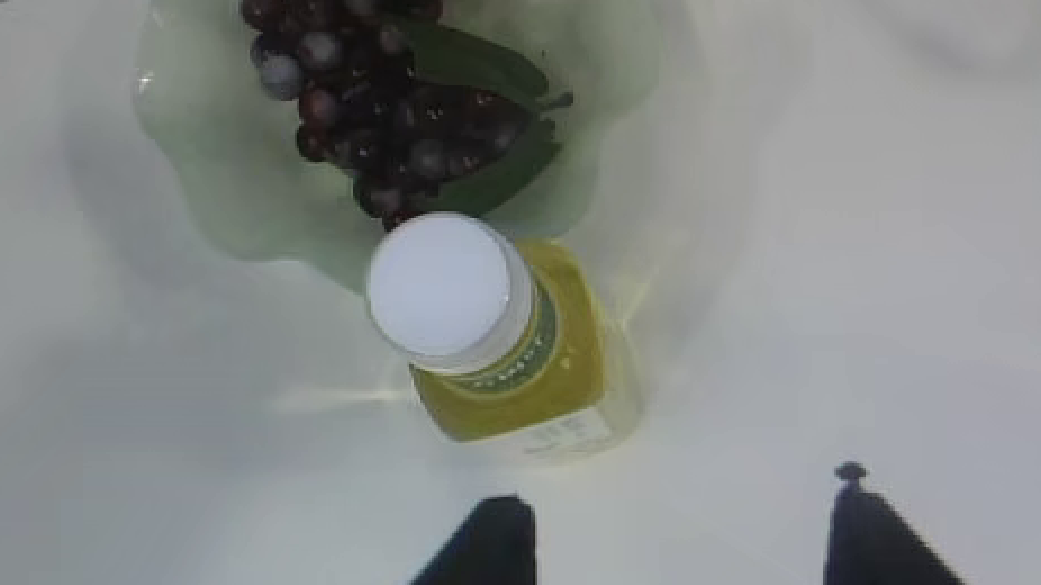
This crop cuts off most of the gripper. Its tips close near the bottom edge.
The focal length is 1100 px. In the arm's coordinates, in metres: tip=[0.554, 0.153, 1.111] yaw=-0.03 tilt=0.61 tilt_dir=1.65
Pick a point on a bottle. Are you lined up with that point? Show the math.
Bottle: at (495, 320)
Spot straight below the gripper: (729, 556)
Error right in the picture ≈ -0.056 m
Error up in the picture ≈ 0.058 m
Picture right, in the arm's axes = (cos(yaw), sin(yaw)) = (cos(-0.03), sin(-0.03)) = (1.000, -0.030)
Picture up, in the arm's axes = (-sin(yaw), cos(yaw)) = (0.030, 1.000)
Move = error right × picture right + error up × picture up = -0.056 × (1.000, -0.030) + 0.058 × (0.030, 1.000) = (-0.054, 0.060) m
Target = tip + move = (0.554, 0.153) + (-0.054, 0.060) = (0.500, 0.213) m
Length of the move = √((-0.054)² + 0.060²) = 0.081 m
Lined up (within 0.02 m)? 0.081 ≥ 0.02, so no
